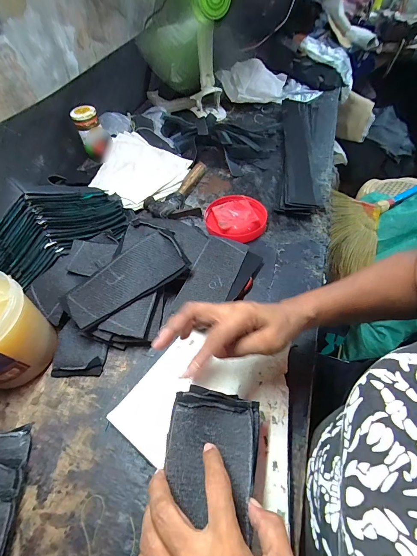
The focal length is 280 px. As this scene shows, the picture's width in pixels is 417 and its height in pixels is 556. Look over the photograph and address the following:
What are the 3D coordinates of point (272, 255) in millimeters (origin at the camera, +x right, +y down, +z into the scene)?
(116, -41, 512)

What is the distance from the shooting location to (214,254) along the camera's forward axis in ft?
1.61

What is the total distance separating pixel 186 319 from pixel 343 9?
5.106ft

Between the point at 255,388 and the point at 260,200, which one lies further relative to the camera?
the point at 260,200

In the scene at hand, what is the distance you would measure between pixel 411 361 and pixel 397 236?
2.860 ft

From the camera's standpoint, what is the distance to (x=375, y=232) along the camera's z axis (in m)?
0.93

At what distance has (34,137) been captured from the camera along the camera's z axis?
629 millimetres

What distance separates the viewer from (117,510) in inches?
12.08

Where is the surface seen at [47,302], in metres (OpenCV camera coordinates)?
(-0.250, 0.038, 0.436)

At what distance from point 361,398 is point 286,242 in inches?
13.32

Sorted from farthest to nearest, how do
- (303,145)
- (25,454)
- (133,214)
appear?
1. (303,145)
2. (133,214)
3. (25,454)

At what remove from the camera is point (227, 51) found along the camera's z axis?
0.82 m

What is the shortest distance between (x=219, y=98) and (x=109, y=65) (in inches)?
13.05

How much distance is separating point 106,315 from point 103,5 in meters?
0.83

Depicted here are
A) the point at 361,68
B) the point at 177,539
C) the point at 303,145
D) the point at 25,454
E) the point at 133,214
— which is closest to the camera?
the point at 177,539

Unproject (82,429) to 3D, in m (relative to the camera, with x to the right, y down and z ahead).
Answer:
(-0.161, 0.193, 0.358)

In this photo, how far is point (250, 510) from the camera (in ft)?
0.74

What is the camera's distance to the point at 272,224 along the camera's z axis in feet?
1.86

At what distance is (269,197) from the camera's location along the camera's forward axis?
0.63m

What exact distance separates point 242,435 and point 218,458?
3.9cm

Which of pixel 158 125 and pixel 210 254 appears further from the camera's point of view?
pixel 158 125

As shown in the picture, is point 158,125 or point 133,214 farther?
point 158,125

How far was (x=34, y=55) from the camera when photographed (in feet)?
1.97
